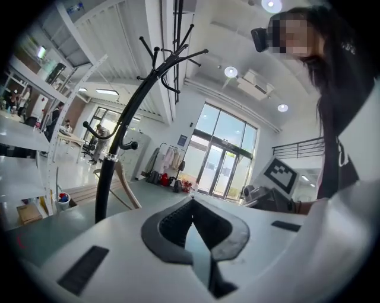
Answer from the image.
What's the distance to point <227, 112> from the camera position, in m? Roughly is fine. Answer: It's 4.52 meters away.
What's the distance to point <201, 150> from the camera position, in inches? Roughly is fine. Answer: Depth: 159 inches.
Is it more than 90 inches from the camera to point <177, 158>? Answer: Yep.
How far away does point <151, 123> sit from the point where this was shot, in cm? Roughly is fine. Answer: It's roughly 355 centimeters from the lens.
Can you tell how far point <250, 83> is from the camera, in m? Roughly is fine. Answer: Its depth is about 2.96 meters.
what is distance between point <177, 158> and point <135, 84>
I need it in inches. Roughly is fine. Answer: Around 108 inches.
